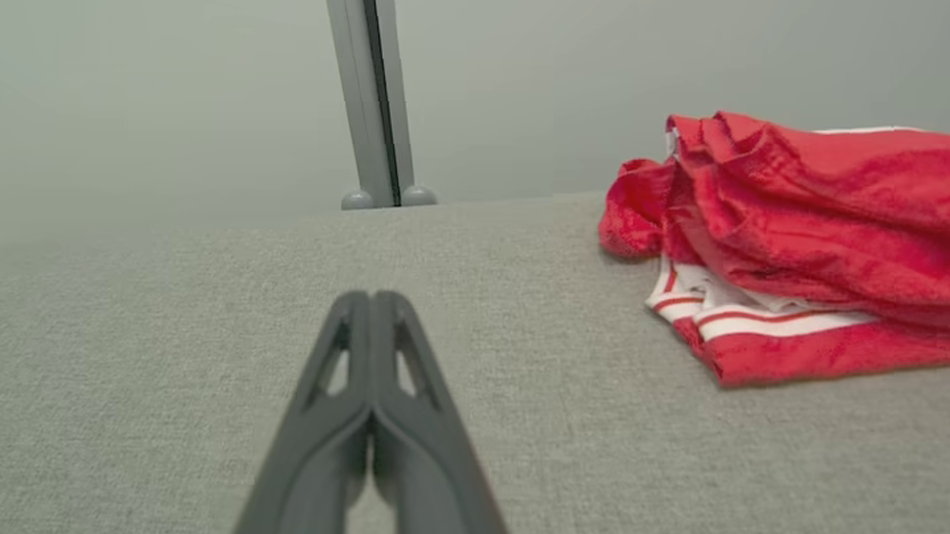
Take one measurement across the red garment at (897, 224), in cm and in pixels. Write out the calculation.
True span: about 9.9 cm
Opposite edges: (892, 131), (906, 365)
Apparent span = sqrt((906 - 892)^2 + (365 - 131)^2) = 234 px
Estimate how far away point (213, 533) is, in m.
0.23
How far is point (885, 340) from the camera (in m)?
0.26
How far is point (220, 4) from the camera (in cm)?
66.9
